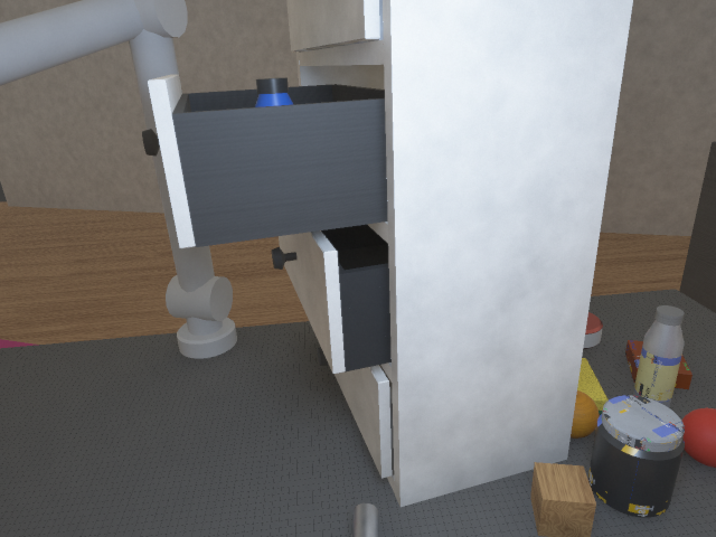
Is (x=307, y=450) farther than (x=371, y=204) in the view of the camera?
Yes

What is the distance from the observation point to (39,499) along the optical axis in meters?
0.574

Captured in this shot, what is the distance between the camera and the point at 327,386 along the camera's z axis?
74.7 cm

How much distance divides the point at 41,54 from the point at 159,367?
1.555ft

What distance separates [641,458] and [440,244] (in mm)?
288

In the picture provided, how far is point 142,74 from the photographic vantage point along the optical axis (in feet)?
2.228

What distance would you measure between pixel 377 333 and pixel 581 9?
32.4 cm

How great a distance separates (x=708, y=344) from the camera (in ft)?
2.642

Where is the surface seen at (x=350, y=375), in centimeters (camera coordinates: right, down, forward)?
(-0.9, 13.3, 63.0)

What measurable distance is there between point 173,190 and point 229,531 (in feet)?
1.179

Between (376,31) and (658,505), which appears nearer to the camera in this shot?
(376,31)

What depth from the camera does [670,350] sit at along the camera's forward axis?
62.8 centimetres

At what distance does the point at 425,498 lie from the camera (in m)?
0.547

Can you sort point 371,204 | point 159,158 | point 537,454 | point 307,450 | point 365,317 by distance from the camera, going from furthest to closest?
1. point 159,158
2. point 307,450
3. point 537,454
4. point 365,317
5. point 371,204

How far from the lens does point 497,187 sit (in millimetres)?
435

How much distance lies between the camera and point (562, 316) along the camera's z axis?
1.673 ft

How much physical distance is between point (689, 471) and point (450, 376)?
0.316 meters

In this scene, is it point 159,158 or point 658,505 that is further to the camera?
point 159,158

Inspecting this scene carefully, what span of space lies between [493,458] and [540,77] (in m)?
0.392

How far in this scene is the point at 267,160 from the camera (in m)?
0.399

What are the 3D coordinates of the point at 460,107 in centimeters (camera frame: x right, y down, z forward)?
(8.1, -12.7, 40.0)

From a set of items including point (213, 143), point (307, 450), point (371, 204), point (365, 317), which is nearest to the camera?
point (213, 143)

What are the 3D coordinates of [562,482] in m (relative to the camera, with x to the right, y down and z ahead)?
(0.203, 0.212, 0.500)
